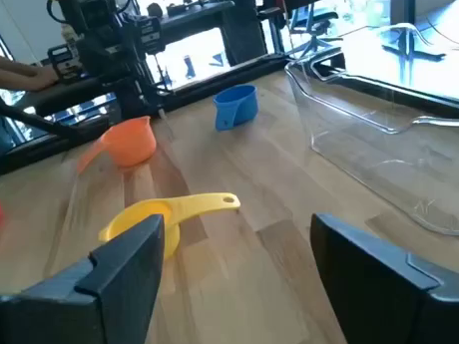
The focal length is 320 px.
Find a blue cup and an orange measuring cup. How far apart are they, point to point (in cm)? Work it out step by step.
Blue cup: pixel (236, 100), depth ≈ 51.6 cm
Orange measuring cup: pixel (128, 141), depth ≈ 51.2 cm
Difference across the image ≈ 18.5 cm
Depth difference = 51.6 − 51.2 = 0.4 cm
Total distance = √(difference across the image² + depth difference²) = √(18.5² + 0.4²) = 18.5 cm
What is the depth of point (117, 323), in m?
0.066
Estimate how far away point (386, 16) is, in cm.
331.2
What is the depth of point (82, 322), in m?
0.051
